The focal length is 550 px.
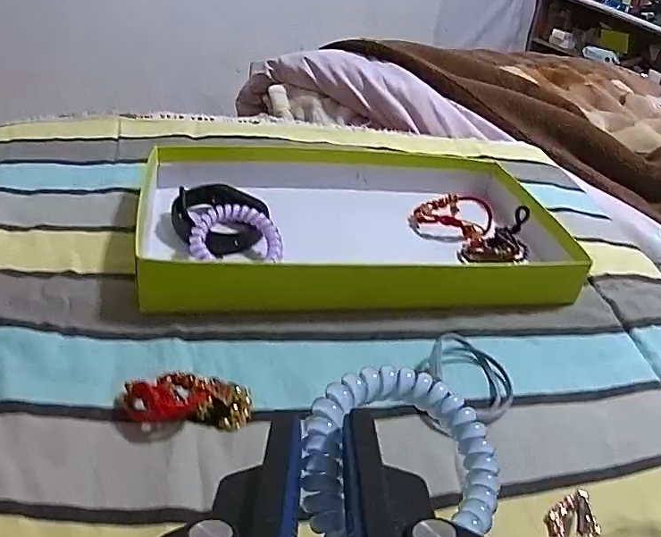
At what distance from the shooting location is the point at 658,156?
2.352 feet

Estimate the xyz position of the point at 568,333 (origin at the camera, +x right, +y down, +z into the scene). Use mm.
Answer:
(149, 40, 319)

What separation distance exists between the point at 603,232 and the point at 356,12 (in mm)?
1447

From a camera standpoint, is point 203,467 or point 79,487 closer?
point 79,487

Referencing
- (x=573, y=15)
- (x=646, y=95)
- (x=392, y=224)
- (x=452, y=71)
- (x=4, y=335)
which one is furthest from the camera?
(x=573, y=15)

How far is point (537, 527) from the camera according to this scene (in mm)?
204

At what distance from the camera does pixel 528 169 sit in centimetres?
53.0

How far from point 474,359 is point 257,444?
0.423 ft

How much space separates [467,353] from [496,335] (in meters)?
0.028

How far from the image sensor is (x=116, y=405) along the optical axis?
22.6cm

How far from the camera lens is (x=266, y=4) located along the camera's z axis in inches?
55.73

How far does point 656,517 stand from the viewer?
21.0 cm

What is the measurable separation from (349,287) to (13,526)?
20.1 centimetres

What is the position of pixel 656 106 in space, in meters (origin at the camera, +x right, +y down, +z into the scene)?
(0.862, -0.432, 1.225)

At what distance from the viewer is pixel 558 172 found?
54.4cm

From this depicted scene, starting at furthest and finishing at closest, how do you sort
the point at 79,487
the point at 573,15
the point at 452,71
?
the point at 573,15 > the point at 452,71 > the point at 79,487

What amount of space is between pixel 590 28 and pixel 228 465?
2698 mm

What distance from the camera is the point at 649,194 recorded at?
70.5 cm

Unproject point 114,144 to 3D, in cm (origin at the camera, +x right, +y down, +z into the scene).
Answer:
(-18.8, -10.9, 44.6)

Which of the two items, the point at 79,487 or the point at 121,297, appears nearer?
the point at 79,487

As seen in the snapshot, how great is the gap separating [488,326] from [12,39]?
1216 millimetres

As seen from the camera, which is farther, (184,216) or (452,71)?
(452,71)

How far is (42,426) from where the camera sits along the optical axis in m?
0.207
